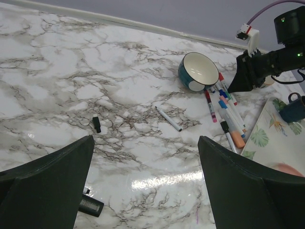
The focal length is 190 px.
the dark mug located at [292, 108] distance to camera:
23 inches
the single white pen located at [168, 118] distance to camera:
18 inches
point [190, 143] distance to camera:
18 inches
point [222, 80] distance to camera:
24 inches
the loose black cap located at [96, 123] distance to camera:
15 inches
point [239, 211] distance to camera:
3 inches
